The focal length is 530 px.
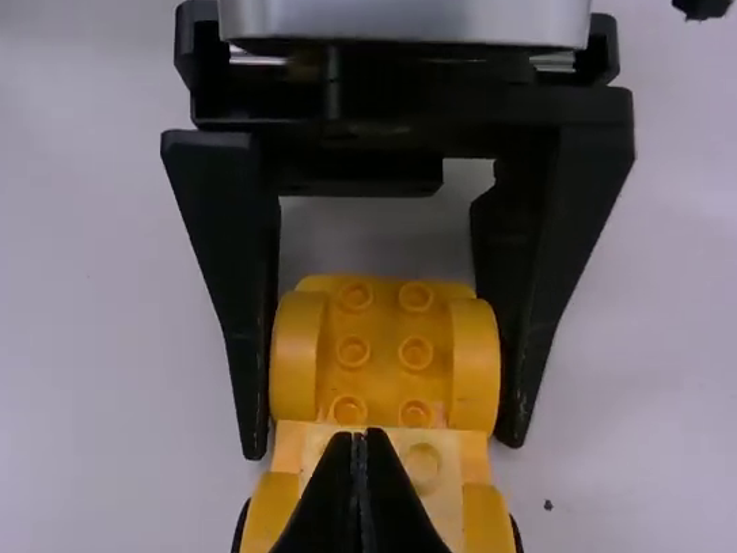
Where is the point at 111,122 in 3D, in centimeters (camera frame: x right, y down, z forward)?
(-10.4, -6.2, 21.2)

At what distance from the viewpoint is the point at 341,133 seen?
4.55 inches

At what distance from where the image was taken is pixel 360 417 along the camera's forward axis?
0.13 metres

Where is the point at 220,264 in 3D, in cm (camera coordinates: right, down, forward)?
(-3.3, -0.3, 11.6)

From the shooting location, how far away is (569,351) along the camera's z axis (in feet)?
0.53

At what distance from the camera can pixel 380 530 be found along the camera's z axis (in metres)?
0.06

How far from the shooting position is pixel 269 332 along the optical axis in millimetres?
129

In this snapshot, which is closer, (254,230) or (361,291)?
(254,230)

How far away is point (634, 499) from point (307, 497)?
0.11 m

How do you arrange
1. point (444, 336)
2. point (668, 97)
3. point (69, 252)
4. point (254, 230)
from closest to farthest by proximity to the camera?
point (254, 230), point (444, 336), point (69, 252), point (668, 97)

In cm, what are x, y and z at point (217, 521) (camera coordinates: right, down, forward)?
(-3.9, 6.3, 13.7)

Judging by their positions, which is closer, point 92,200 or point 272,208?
point 272,208

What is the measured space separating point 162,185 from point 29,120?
0.238ft

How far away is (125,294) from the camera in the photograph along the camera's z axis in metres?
0.17

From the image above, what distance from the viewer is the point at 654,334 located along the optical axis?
0.536 ft

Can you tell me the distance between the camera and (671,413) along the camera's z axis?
0.15m

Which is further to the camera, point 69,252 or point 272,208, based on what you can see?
point 69,252

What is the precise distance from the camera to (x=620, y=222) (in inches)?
7.29

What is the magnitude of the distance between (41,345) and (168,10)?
0.572 ft

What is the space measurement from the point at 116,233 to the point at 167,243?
20 mm

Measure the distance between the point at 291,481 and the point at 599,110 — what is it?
10.6 cm

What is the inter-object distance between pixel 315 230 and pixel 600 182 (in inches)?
3.81

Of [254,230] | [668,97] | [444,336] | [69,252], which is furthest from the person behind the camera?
[668,97]
